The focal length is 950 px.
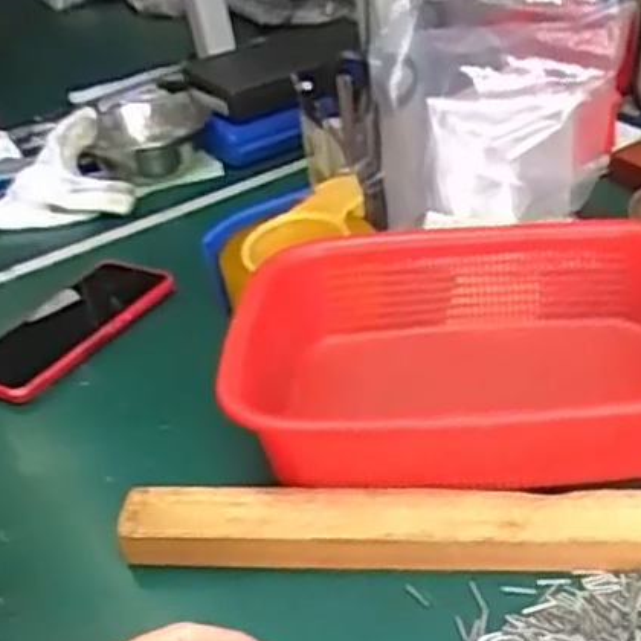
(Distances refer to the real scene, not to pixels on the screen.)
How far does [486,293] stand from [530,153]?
13.1cm

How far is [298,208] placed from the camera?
2.444 ft

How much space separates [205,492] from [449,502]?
0.460ft

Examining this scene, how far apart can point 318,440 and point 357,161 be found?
0.338m

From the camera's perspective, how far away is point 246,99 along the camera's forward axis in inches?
38.00

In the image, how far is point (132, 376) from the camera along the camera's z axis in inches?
27.24

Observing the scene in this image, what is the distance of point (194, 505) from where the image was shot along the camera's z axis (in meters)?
0.539

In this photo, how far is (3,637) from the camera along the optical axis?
0.520 meters

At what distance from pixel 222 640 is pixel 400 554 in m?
0.159

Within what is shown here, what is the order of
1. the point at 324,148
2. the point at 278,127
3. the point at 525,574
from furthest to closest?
the point at 278,127 → the point at 324,148 → the point at 525,574

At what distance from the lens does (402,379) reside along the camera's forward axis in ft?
2.238

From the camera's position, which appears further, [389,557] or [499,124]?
[499,124]

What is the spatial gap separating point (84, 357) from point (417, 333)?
237 millimetres

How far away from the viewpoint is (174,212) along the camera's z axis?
2.971 feet

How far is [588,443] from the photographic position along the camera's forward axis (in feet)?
1.624

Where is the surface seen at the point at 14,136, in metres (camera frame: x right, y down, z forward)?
(-0.308, -0.181, 1.089)

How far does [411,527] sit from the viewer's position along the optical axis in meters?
0.497

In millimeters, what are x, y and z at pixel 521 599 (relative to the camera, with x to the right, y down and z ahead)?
(102, 142, 464)

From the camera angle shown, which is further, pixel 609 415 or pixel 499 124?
pixel 499 124

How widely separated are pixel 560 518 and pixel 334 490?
12.8 cm

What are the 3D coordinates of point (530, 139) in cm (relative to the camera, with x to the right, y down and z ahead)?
(15.8, -13.3, 72.3)

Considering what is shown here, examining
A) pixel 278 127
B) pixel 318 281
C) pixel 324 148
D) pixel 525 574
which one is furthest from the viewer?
pixel 278 127

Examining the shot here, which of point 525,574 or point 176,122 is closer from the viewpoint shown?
point 525,574
